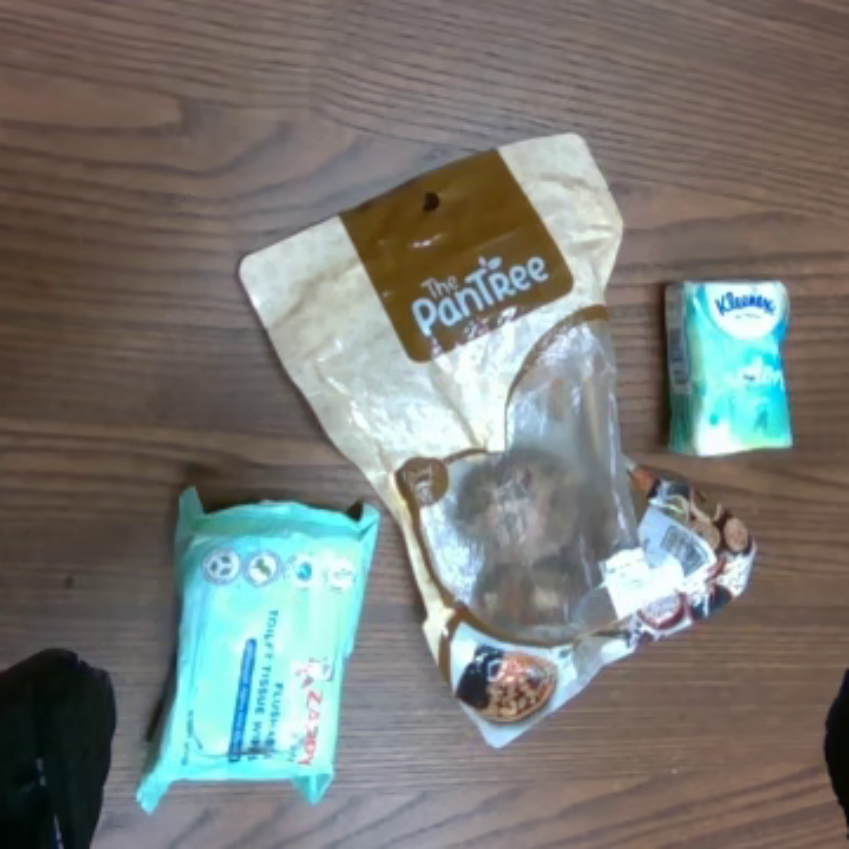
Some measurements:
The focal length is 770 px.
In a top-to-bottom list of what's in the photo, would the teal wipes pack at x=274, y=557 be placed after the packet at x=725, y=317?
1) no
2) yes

2) yes

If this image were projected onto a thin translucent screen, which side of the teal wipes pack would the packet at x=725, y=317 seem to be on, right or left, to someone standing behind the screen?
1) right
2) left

2) left

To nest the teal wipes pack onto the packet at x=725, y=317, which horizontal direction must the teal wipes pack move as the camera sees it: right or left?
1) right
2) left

1) right

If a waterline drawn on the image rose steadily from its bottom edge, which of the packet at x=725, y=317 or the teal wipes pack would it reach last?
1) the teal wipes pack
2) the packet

2) the packet

